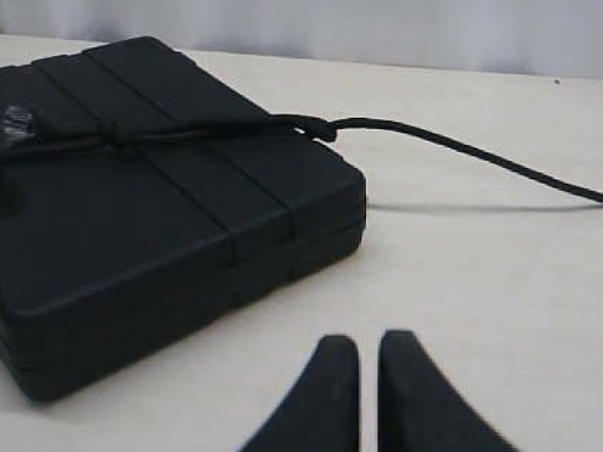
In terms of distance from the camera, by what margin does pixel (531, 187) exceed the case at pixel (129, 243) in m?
0.159 meters
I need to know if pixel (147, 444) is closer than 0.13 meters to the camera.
no
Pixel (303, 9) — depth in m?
0.695 meters
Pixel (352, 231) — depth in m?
0.428 meters
